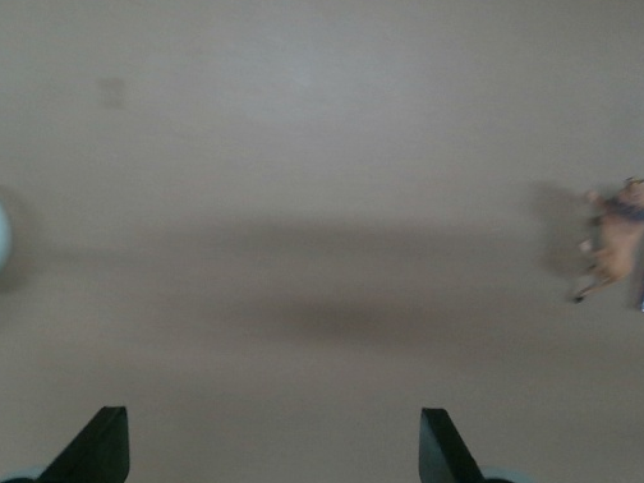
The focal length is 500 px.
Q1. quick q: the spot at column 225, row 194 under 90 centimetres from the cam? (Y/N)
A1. Y.

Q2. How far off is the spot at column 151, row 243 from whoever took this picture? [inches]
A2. 19.4 inches.

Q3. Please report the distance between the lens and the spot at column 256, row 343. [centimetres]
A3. 51.4 centimetres.

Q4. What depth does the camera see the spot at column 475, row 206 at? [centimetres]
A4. 48.2 centimetres.

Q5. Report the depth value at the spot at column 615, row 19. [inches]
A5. 17.5 inches.

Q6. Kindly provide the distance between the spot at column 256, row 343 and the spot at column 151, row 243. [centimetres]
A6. 14.8 centimetres.

